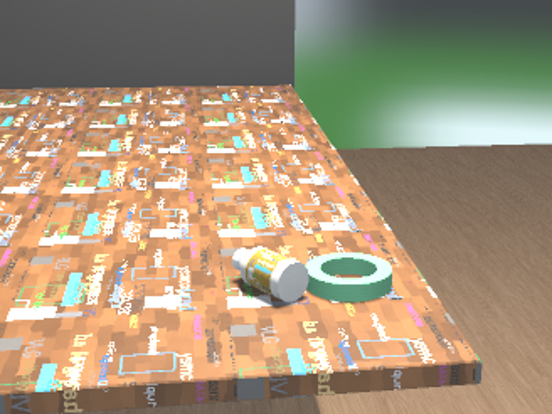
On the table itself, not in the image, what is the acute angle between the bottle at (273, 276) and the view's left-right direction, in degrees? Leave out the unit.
50
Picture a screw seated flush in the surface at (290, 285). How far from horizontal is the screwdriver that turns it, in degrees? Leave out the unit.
0
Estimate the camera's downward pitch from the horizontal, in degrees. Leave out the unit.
18
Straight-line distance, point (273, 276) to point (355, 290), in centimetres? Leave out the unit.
11
